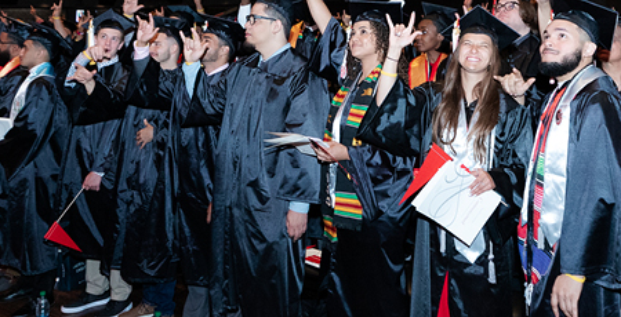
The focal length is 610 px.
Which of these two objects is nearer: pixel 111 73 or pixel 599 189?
pixel 599 189

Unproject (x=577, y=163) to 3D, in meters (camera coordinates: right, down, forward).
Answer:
(0.93, 0.02, 2.02)

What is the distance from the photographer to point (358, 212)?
9.25ft

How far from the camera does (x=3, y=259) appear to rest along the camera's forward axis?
491cm

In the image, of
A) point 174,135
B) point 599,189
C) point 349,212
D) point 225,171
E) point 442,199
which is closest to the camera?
point 599,189

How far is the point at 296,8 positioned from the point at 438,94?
1.24 m

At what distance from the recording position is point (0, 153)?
4688 millimetres

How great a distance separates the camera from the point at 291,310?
3167 millimetres

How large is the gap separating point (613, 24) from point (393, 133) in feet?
3.24

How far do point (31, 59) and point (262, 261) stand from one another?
2.77 metres

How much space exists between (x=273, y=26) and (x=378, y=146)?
109cm

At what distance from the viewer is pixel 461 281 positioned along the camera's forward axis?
248cm

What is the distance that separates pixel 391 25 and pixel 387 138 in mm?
499

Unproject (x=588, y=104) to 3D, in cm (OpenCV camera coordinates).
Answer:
(98, -19, 203)

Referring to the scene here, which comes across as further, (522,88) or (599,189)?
(522,88)

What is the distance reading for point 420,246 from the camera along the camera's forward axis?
2631mm

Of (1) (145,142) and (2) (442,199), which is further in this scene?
(1) (145,142)

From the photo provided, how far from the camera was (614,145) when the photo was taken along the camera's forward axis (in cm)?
196

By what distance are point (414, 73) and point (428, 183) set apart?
39.9 inches

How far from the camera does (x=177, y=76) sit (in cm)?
412

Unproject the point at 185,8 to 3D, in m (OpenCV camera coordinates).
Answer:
(-0.84, -1.05, 4.53)

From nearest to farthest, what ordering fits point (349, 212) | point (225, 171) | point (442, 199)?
point (442, 199) < point (349, 212) < point (225, 171)

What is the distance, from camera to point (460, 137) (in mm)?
2490
